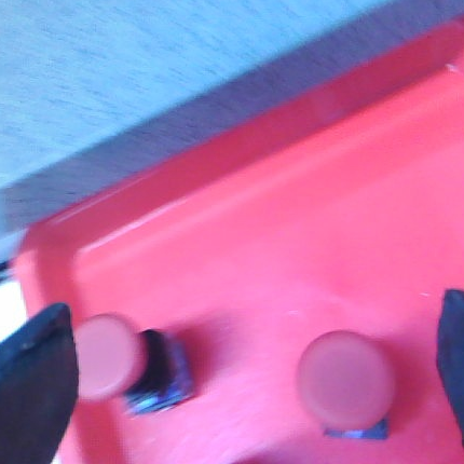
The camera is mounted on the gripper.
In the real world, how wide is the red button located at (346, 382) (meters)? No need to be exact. 0.04
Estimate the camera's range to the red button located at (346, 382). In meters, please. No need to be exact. 0.21
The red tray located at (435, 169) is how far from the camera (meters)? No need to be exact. 0.32
